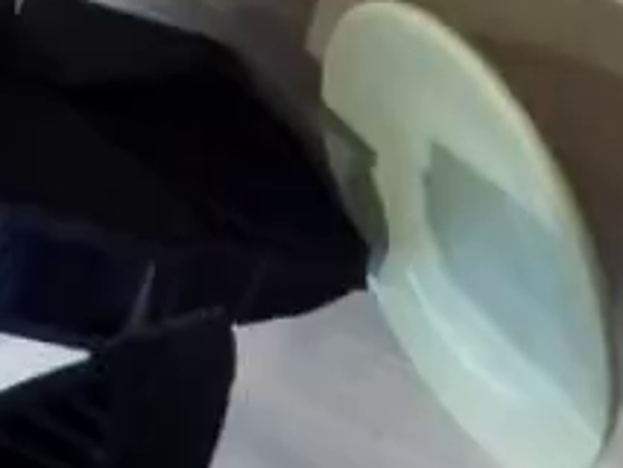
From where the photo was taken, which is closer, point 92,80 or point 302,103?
point 92,80

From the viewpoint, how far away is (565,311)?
0.676 feet

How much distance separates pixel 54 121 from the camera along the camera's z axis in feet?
0.796

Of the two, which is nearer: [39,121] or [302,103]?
[39,121]

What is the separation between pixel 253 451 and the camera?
0.364 metres

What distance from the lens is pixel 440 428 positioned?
1.001ft

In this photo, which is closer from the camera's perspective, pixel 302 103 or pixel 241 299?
pixel 241 299

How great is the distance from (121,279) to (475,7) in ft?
0.324

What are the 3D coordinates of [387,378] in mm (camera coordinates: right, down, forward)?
(22, 42, 311)

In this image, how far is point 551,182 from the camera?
0.606 ft

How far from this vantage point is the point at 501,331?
246mm

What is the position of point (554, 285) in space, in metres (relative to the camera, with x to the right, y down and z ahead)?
(0.048, 0.010, 0.206)

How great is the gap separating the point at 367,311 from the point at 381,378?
0.022 m

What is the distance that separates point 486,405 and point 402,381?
48 mm

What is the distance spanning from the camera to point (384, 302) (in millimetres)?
289

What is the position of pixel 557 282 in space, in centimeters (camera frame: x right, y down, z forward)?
(4.8, 0.9, 20.5)

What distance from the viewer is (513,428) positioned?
253 millimetres

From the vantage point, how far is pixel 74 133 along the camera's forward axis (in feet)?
0.796

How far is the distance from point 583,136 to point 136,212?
0.100m

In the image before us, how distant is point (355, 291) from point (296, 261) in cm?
4.8

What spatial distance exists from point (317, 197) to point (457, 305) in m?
0.048
